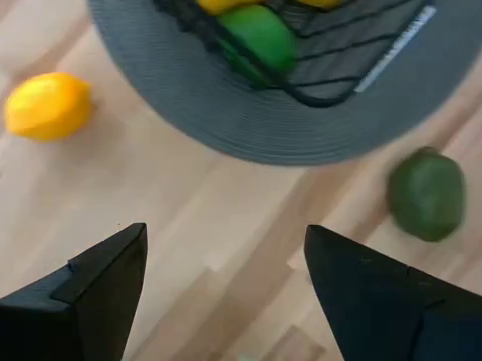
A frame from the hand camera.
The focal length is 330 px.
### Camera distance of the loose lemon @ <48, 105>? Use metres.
~0.237 m

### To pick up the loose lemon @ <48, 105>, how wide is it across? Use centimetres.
~6.6 cm

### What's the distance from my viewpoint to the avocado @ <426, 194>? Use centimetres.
~25.8 cm

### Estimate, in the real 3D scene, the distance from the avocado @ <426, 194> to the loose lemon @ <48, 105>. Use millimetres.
~300 mm

